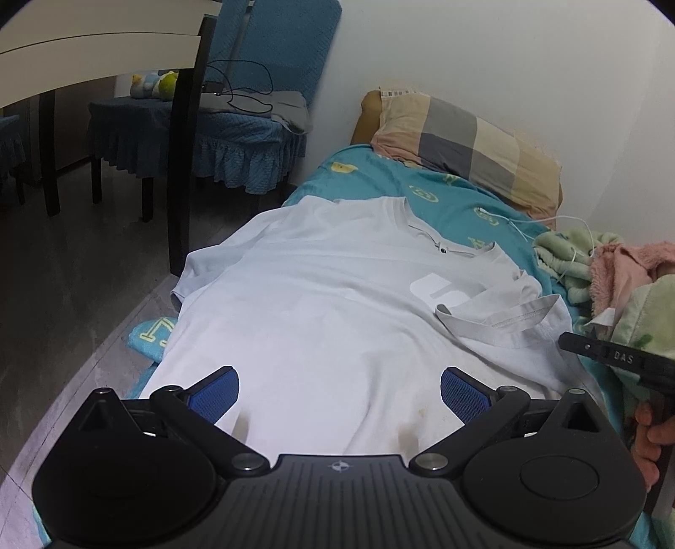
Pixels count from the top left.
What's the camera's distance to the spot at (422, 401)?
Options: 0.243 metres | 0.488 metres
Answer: 0.243 metres
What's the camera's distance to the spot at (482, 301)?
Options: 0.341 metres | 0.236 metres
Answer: 0.341 metres
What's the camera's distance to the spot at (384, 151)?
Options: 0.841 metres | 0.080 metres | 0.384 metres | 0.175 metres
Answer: 0.841 metres
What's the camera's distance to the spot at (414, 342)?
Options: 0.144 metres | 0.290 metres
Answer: 0.290 metres
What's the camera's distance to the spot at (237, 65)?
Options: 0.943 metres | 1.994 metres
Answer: 0.943 metres
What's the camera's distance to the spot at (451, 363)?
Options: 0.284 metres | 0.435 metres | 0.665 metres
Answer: 0.284 metres
